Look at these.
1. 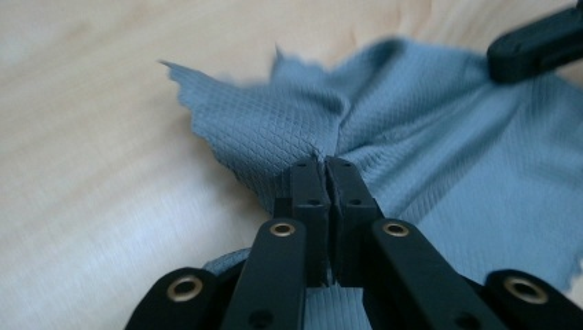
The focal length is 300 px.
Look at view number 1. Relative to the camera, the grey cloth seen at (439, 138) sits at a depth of 162 mm.
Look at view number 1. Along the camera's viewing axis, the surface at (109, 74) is 162 mm out.
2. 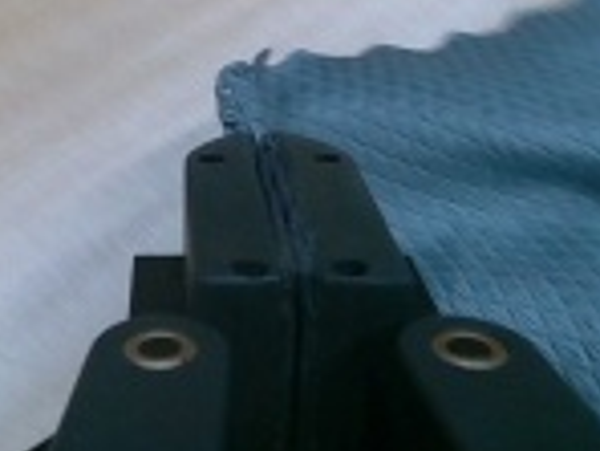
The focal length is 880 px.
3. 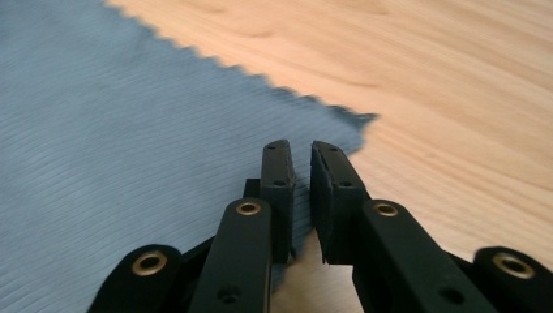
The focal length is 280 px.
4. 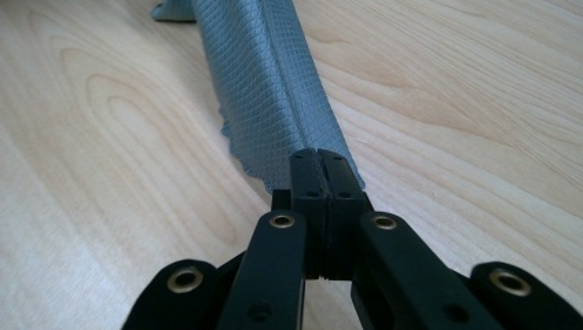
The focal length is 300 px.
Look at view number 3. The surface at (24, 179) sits 106 mm from the camera.
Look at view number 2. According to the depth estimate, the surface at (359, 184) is 99 mm from the camera.
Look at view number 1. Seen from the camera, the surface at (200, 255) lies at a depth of 123 mm.
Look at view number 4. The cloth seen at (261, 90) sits 100 mm from the camera.
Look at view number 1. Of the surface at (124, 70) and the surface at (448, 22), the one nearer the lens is the surface at (124, 70).
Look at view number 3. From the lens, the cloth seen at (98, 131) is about 119 mm away.
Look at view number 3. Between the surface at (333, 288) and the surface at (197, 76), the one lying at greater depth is the surface at (197, 76).
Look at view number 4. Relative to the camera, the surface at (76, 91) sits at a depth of 158 mm.
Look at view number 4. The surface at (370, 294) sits 68 mm from the camera.
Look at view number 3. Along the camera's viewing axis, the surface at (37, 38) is 143 mm out.
